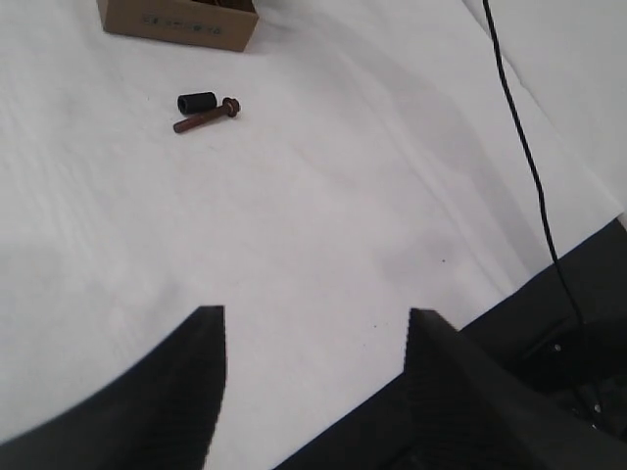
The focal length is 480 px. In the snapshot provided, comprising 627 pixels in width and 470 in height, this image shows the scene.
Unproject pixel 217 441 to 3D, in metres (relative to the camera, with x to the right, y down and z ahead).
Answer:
(-0.065, 0.154, 0.330)

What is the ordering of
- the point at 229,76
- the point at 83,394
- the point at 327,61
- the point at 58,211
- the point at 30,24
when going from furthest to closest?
the point at 327,61
the point at 229,76
the point at 30,24
the point at 58,211
the point at 83,394

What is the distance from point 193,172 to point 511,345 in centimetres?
36.0

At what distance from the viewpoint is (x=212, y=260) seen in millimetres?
395

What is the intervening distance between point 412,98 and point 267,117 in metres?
0.236

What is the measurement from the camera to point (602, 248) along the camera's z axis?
0.685 meters

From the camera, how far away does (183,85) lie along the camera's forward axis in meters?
0.476

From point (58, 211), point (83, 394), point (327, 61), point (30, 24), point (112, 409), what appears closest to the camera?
point (112, 409)

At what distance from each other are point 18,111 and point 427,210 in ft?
1.328

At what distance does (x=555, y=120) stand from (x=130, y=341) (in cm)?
72.7

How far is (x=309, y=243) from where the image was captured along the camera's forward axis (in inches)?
17.69

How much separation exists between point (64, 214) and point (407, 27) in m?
0.572

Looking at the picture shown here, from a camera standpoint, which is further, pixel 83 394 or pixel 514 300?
pixel 514 300

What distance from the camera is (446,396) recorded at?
92 mm

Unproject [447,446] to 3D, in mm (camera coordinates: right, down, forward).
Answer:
(25, 44, 91)

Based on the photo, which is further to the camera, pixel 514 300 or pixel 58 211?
pixel 514 300

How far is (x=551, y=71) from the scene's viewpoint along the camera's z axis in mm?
775

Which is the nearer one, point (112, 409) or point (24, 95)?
point (112, 409)

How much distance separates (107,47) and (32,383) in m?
0.304

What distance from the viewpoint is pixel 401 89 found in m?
0.647

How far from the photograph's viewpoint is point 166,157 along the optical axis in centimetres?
42.5

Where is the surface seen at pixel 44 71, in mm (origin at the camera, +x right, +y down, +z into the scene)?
(-228, -120, 412)

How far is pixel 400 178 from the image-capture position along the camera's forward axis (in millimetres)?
555
